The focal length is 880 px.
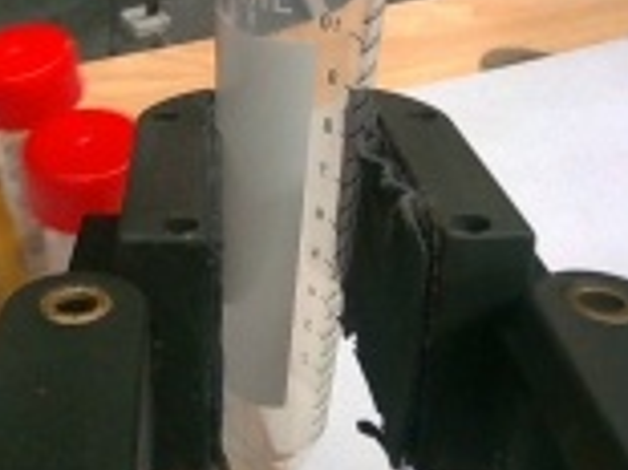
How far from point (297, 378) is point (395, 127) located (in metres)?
0.030

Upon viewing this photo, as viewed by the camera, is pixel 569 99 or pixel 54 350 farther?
pixel 569 99

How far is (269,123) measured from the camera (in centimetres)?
7.7

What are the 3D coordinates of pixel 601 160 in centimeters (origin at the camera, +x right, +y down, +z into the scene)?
(11.9, -3.2, 38.3)

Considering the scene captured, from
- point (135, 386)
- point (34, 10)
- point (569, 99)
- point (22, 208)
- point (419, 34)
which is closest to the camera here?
point (135, 386)

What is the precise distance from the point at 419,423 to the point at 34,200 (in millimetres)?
77

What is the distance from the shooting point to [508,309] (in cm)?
7.5

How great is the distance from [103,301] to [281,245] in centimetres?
2.4

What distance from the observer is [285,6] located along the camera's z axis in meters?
0.069

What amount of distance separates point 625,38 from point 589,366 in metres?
0.438

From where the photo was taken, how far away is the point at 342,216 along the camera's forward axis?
88 mm

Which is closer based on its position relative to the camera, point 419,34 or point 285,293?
point 285,293

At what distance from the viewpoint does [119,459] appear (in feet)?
0.181

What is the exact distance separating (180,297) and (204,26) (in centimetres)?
157.6

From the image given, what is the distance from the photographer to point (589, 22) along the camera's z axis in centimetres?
51.8

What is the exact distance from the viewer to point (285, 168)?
0.262 ft

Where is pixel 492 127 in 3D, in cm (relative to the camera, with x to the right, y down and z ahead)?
(7.5, -4.7, 38.8)

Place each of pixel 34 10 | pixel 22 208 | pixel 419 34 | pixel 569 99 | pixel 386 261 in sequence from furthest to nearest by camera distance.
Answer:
pixel 34 10
pixel 419 34
pixel 569 99
pixel 22 208
pixel 386 261

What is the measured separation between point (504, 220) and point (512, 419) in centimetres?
1.7

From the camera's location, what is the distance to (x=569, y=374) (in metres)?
0.065

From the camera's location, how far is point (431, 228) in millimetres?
75

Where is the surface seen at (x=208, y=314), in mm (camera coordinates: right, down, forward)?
(-9, 7, 76)

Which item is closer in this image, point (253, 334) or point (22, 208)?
point (253, 334)
